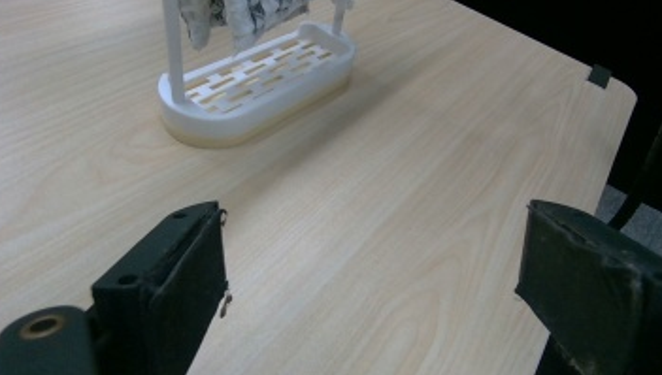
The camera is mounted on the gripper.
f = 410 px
- viewer distance to the rack @ 257,85: 29.7 centimeters.
- straight-line distance point 476,287 to the rack @ 257,85: 20.0 centimeters.
- dist point 562,251 to point 149,12: 38.6 centimeters.
- point 149,12 distance from lens: 36.2 centimeters.
- range to point 476,287: 22.8 centimeters.
- lens-to-point 142,360 distance: 6.6 centimeters.
- farther one between point 562,251 and point 376,336: Point 376,336.
- camera-to-point 447,108 distance: 34.5 centimeters.
